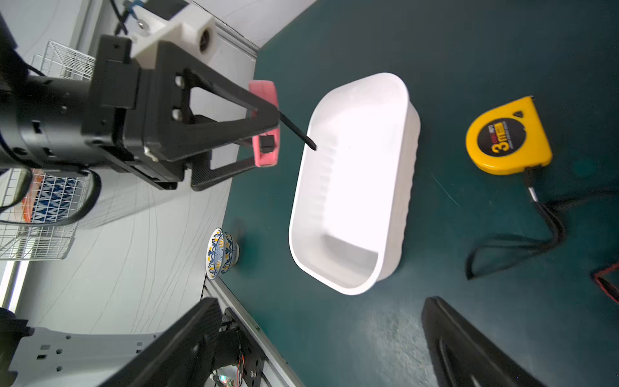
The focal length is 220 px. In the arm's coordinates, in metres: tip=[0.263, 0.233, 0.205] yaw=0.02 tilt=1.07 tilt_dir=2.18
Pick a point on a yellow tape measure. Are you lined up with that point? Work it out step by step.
Yellow tape measure: at (508, 137)
Where the gripper would land if lowered vertically: (453, 292)
Error right in the image ≈ 0.077 m
Error up in the image ≈ 0.124 m
Image right, in the arm's axes = (cos(yaw), sin(yaw)) = (cos(0.02), sin(0.02)) = (1.000, 0.020)
Image up, in the arm's axes = (-sin(yaw), cos(yaw)) = (-0.020, 1.000)
Move = error right × image right + error up × image up = 0.077 × (1.000, 0.020) + 0.124 × (-0.020, 1.000) = (0.075, 0.126) m
Goal = tip + move = (0.263, 0.233) + (0.075, 0.126) = (0.338, 0.359) m
Distance to move = √(0.075² + 0.126²) = 0.147 m
Lined up (within 0.02 m)? 0.147 ≥ 0.02, so no
